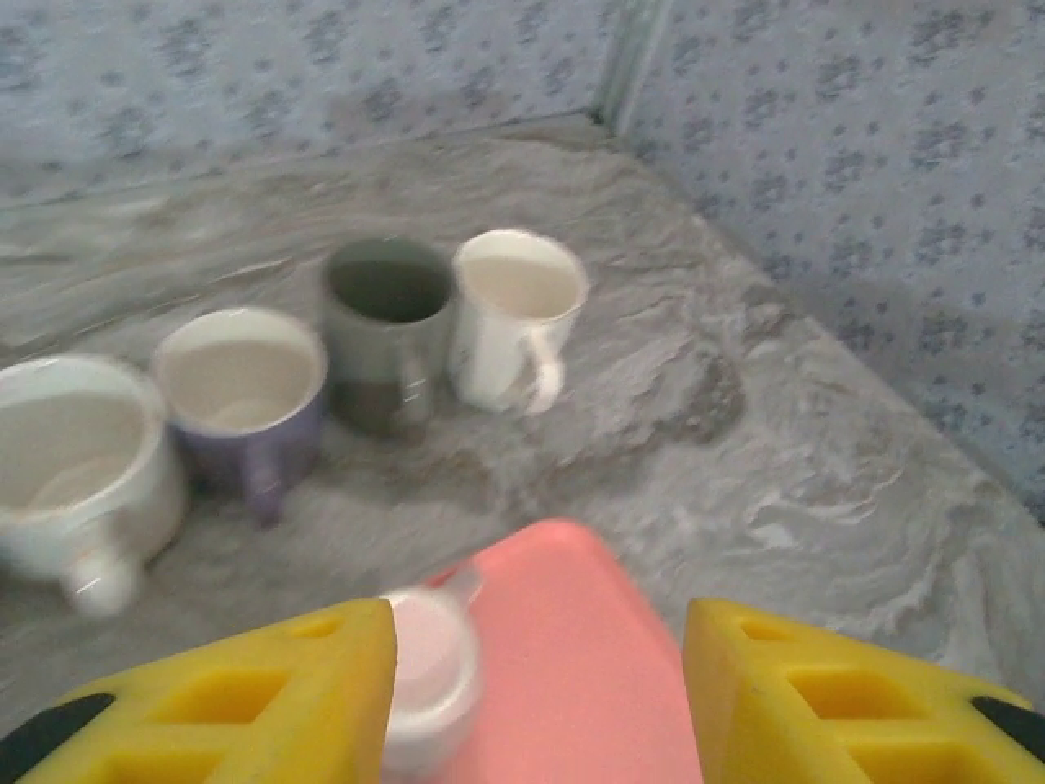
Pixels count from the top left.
(1) Which side of the handle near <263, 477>, left or right in the camera view, faces away from the cream mug near <520, 281>?
(a) right
(b) left
Solution: b
(2) From the camera's view, does putting your hand on the right side of the cream mug near <520, 281> and pushing move the cream mug near <520, 281> toward the handle?
(a) yes
(b) no
Solution: a
(3) With y measured downward from the top of the image, whose center has the lower y number, the grey mug near <389, 289> or the handle?
(a) the handle
(b) the grey mug
Solution: b
(4) If the photo is trimmed a little at a time from the bottom, which of the handle or the grey mug near <389, 289> gets cut off first?
(a) the handle
(b) the grey mug
Solution: a
(5) Which would hide a smaller part of the camera image when carried close to the lens, the handle or the cream mug near <520, 281>?
(a) the cream mug
(b) the handle
Solution: b
